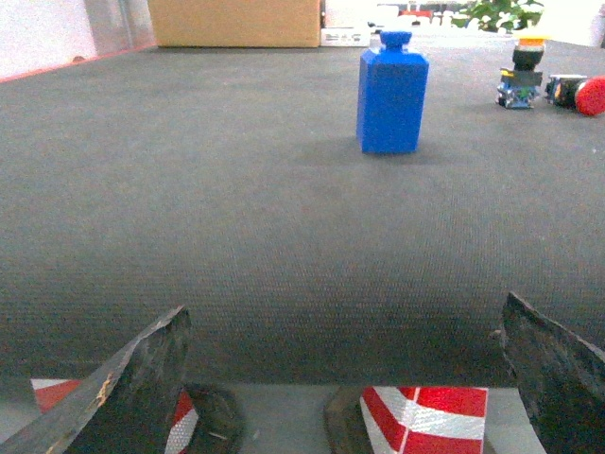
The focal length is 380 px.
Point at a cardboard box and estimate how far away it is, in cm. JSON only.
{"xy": [333, 37], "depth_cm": 107.5}
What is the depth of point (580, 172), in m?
0.281
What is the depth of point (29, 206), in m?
0.245
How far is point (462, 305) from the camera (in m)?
0.179
